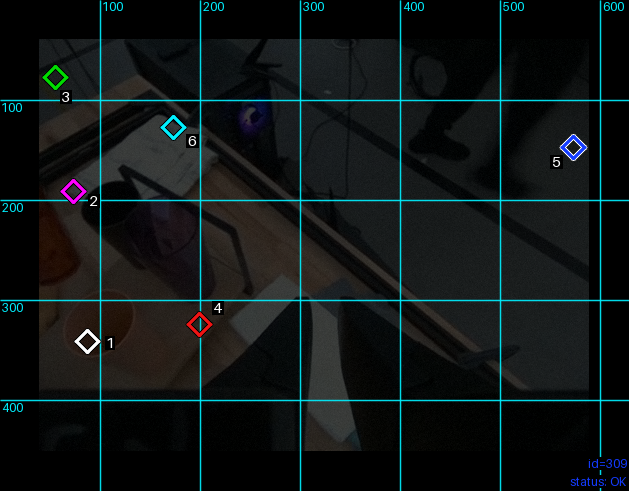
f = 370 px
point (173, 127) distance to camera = 75 cm
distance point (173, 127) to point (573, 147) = 212 cm
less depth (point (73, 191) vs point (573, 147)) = Point (73, 191)
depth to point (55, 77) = 227 cm
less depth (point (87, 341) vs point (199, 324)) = Point (87, 341)
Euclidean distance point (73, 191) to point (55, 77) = 220 cm
